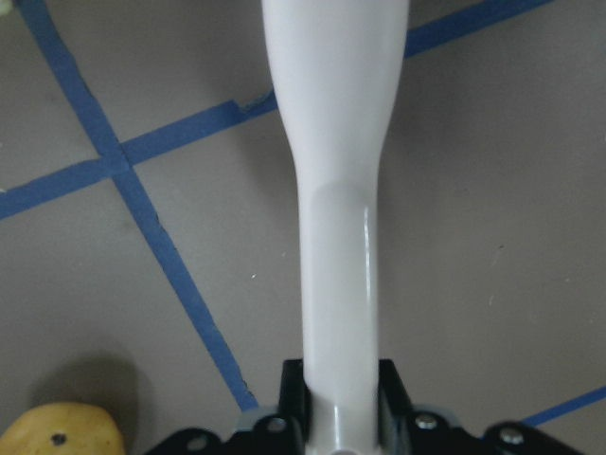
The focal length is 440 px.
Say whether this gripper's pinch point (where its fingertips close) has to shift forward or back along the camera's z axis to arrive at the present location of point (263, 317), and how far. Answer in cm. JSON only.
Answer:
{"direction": "forward", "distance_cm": 5.7}

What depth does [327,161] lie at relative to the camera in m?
0.125

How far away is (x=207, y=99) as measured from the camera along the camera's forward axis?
176 mm

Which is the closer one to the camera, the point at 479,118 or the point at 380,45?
the point at 380,45

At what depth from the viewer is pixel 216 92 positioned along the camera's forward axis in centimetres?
17.5

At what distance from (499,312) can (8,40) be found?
25.5 centimetres

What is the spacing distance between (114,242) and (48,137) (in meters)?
0.049

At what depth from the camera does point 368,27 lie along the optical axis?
0.381ft

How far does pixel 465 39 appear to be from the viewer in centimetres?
18.2

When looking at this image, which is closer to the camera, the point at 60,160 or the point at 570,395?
the point at 60,160

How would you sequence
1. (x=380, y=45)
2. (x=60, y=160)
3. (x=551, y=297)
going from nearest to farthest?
(x=380, y=45)
(x=60, y=160)
(x=551, y=297)

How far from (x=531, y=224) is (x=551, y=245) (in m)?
0.019

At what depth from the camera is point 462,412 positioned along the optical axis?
264 mm

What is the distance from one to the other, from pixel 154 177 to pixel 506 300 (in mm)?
189

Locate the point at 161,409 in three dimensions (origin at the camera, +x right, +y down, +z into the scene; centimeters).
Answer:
(-7.5, 9.4, 23.0)

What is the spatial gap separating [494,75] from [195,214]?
14.3 cm

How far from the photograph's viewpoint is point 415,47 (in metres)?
0.181

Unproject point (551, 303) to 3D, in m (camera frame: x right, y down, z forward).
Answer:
(0.137, 0.041, 0.242)

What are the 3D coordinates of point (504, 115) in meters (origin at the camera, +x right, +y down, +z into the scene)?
(0.090, -0.051, 0.197)

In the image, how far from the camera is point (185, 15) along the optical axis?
0.164 metres

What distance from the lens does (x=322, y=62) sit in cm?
11.8

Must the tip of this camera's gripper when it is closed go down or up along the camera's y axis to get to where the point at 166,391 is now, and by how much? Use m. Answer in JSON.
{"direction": "down", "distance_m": 0.026}

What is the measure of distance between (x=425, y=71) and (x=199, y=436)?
0.160 metres

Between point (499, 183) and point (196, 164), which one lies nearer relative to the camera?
point (196, 164)

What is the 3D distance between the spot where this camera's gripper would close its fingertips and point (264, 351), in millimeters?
73

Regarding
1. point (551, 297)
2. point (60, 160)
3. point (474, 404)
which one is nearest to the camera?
point (60, 160)

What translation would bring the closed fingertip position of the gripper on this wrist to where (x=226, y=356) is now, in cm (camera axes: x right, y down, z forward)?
(-5.2, 0.7, 6.3)
